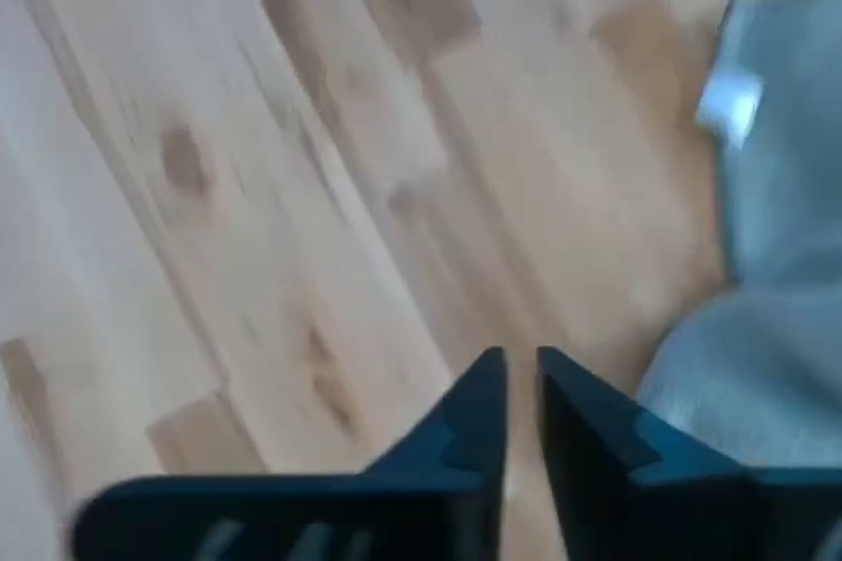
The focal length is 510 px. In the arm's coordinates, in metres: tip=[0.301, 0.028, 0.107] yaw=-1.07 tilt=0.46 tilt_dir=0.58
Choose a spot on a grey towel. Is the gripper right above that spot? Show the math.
Grey towel: pixel (811, 281)
Going straight down, the gripper lands at: (509, 350)
Error right in the image ≈ 0.128 m
Error up in the image ≈ 0.030 m
Image right, in the arm's axes = (cos(yaw), sin(yaw)) = (cos(-1.07), sin(-1.07)) = (0.480, -0.877)
Image up, in the arm's axes = (-sin(yaw), cos(yaw)) = (0.877, 0.480)
Move = error right × image right + error up × image up = 0.128 × (0.480, -0.877) + 0.030 × (0.877, 0.480) = (0.088, -0.098) m
Target = tip + move = (0.301, 0.028) + (0.088, -0.098) = (0.389, -0.070) m
Length of the move = √(0.088² + (-0.098)²) = 0.132 m
Lined up (within 0.02 m)? 0.132 ≥ 0.02, so no
